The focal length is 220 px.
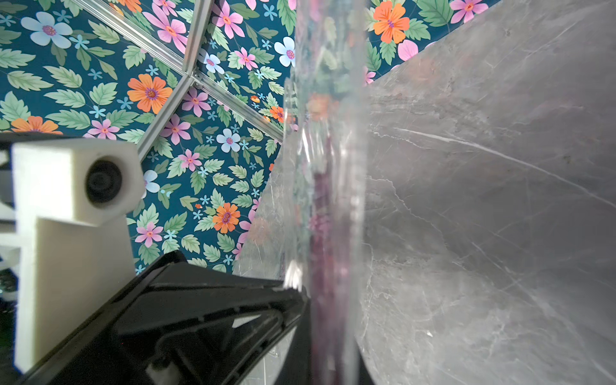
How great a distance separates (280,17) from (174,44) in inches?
15.89

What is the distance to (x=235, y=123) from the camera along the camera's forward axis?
0.863 metres

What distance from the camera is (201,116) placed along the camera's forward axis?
791mm

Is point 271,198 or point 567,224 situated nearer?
point 567,224

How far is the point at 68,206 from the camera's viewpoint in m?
0.082

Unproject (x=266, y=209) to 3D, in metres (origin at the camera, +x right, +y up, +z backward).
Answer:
(-0.171, -0.071, -0.726)

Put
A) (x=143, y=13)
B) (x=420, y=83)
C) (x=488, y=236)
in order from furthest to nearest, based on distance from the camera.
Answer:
1. (x=143, y=13)
2. (x=420, y=83)
3. (x=488, y=236)

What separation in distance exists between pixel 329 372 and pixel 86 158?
0.375 feet

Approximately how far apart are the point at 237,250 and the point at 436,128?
755 millimetres

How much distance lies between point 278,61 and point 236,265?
613 mm

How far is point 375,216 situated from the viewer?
1.164ft

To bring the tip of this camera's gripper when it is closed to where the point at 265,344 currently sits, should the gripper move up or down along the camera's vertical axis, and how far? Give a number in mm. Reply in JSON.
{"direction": "down", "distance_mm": 25}

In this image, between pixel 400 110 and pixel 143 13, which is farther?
pixel 143 13

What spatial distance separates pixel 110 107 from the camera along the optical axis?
634 mm

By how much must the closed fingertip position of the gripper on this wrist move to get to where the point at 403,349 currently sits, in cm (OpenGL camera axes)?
(9.6, -12.0, -14.8)

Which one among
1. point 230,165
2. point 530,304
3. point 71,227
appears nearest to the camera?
point 71,227

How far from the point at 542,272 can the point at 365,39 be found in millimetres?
486

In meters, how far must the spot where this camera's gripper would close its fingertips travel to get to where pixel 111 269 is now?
0.107

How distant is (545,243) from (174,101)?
914mm

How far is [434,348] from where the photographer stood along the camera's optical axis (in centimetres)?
22.2

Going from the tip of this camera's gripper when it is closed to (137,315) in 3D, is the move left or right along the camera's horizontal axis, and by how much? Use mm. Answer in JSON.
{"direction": "left", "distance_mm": 83}

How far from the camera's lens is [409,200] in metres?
0.319

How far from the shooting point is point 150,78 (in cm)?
70.0

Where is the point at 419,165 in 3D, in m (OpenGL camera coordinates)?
(0.157, 0.031, -0.332)

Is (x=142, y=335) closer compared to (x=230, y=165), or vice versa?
(x=142, y=335)

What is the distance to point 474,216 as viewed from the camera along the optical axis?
0.804ft

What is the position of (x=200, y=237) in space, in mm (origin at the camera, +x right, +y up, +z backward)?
(-409, -164, -752)
